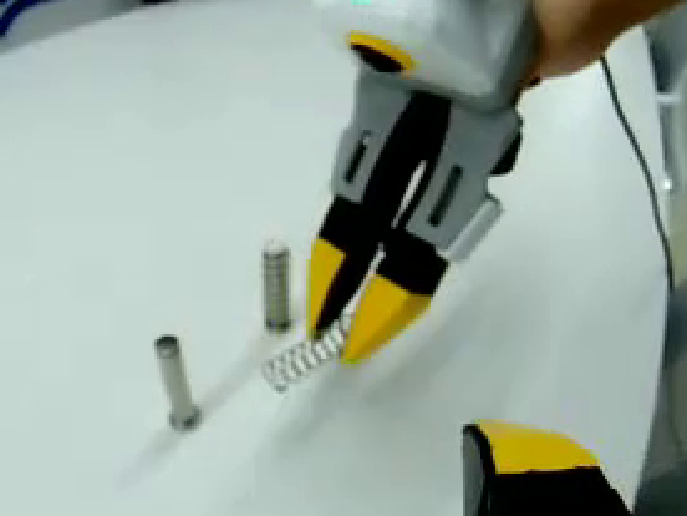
**Question:** Can you estimate how far pixel <123, 83> is from pixel <212, 317>? (in cm)
**Answer:** 51.3 cm

**Question:** Depth difference? pixel <247, 13> vs. pixel <541, 462>. (in cm)
**Answer:** 94.7 cm

**Question:** Which is more close to camera, pixel <563, 395> or pixel <257, 41>?
**Answer:** pixel <563, 395>

**Question:** Which one is more in the foreground, pixel <536, 1> or pixel <212, 317>?
**Answer:** pixel <536, 1>

**Question:** Tell me the distance from the viewpoint to pixel <123, 83>. (in cm)
**Answer:** 67.7 cm

**Question:** For the log: distance between pixel <247, 13> and pixel <536, 1>? (in cm)
**Answer:** 98.3 cm

**Question:** I want to know how far pixel <563, 395> is from pixel <257, 41>. (in cm)
**Answer:** 77.6 cm

